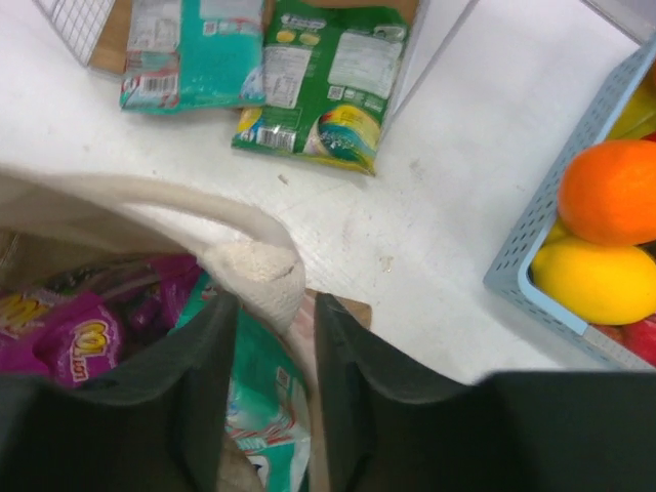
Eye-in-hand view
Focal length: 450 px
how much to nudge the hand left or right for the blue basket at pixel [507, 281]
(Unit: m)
right: 0.186

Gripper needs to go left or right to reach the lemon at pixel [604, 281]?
right

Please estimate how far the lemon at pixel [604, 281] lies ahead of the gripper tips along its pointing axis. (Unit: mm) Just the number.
101

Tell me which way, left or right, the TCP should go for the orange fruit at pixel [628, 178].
right

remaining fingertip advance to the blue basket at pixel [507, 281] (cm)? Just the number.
12.6

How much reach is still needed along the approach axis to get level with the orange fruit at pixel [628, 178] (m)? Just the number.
0.127

